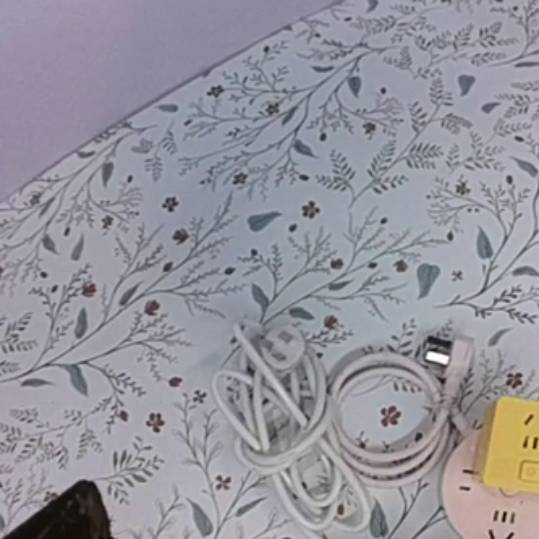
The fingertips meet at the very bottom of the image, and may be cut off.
Question: The yellow cube plug, left or right of the fingertips, and how much? No need to be exact.
Answer: right 12 cm

Question: how far do the fingers have to go forward to get to the yellow cube plug
No need to be exact.
Answer: 17 cm

